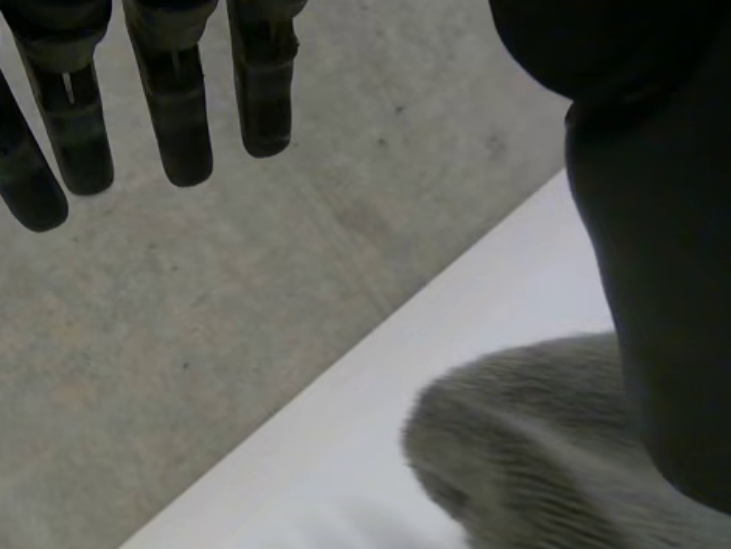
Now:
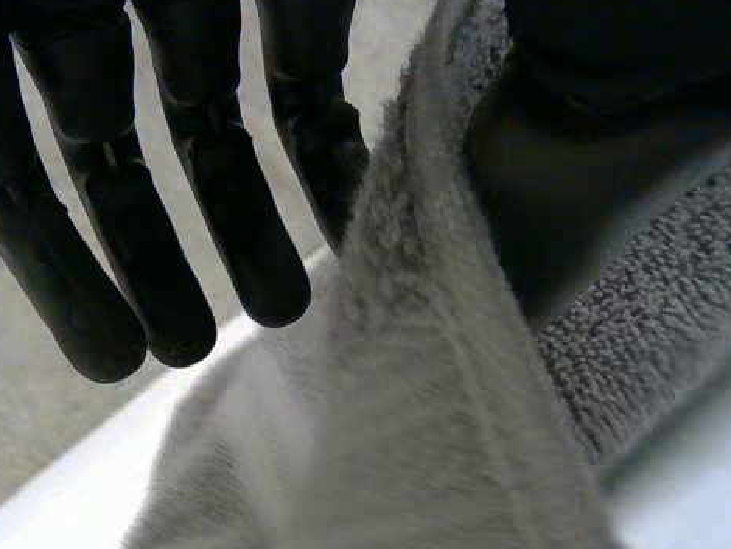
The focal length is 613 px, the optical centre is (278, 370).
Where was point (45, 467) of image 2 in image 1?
[152, 517]
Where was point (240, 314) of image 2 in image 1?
[335, 364]
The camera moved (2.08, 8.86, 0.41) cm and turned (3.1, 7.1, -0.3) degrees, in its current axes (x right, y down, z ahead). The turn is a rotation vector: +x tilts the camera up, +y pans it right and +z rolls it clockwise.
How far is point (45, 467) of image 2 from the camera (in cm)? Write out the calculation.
Same point in image 1: (152, 517)
Lens distortion: small
With the camera's turn undone = (152, 517) rotated by (-3.1, -7.1, 0.3) degrees = (67, 557)
Shift in y = 557 - 467 = 90 px
Pixels from centre = 557 - 370 = 187 px
Depth = (focal length * move down - pixels from centre * move ahead) / shift = (613 * 8.86 - 187 * 0.41) / 90 = (5431.18 - 76.67) / 90 = 5354.51 / 90 = 59.5 cm
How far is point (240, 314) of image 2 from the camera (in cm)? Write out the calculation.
Same point in image 1: (335, 364)
Lens distortion: small
With the camera's turn undone = (335, 364) rotated by (-3.1, -7.1, 0.3) degrees = (259, 397)
Shift in y = 397 - 314 = 83 px
Pixels from centre = 397 - 370 = 27 px
Depth = (focal length * move down - pixels from centre * move ahead) / shift = (613 * 8.86 - 27 * 0.41) / 83 = (5431.18 - 11.07) / 83 = 5420.11 / 83 = 65.3 cm
